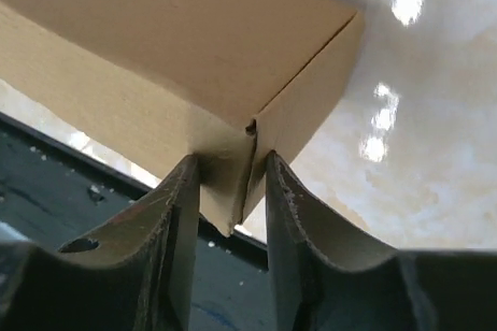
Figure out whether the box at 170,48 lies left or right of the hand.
left

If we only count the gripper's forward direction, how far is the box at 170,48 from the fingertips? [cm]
3.3cm

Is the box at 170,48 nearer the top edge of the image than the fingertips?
yes

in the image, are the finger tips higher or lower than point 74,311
higher

